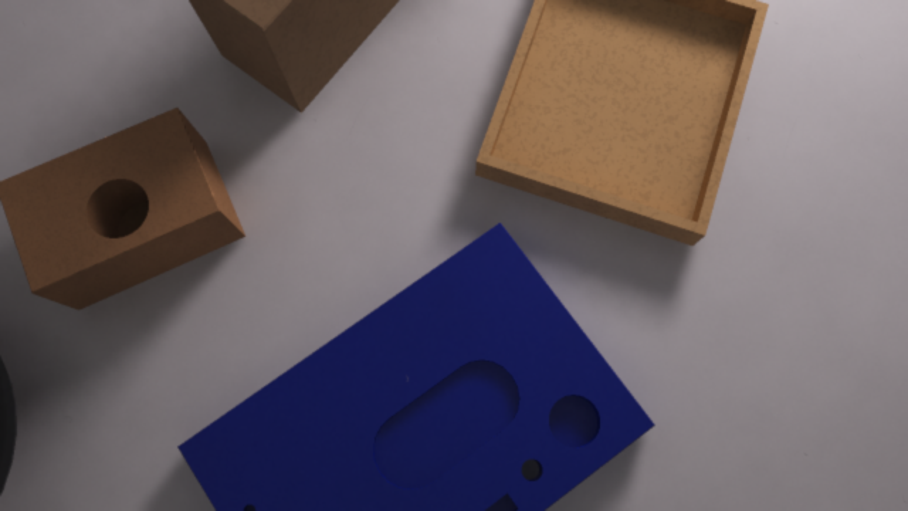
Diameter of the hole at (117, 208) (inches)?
1.0
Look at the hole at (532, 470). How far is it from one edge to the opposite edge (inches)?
0.3
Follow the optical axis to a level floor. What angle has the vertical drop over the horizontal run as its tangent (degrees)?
76
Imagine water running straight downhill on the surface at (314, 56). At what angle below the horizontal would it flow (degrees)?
90
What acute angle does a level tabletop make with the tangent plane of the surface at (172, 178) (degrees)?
0
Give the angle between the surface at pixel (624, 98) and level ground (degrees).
0
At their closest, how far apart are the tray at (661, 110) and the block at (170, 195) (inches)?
4.4
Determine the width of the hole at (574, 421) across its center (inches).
0.9
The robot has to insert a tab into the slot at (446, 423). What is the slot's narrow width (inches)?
1.2
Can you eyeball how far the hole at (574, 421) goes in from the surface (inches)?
0.3
